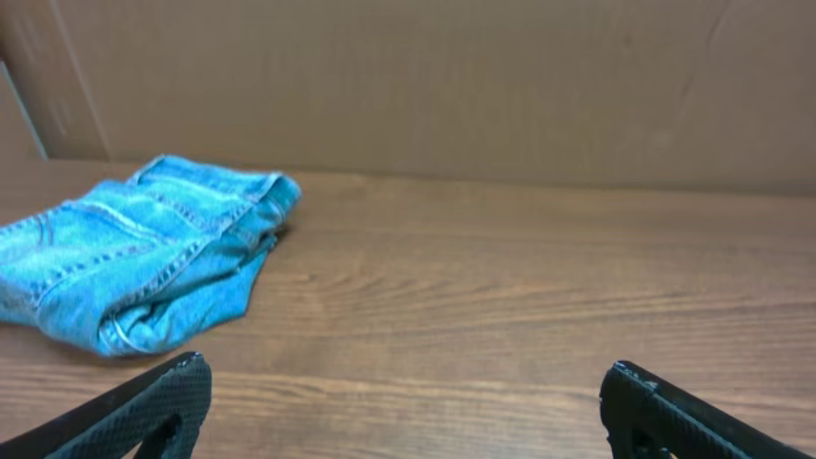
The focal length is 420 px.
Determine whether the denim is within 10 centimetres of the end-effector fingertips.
no
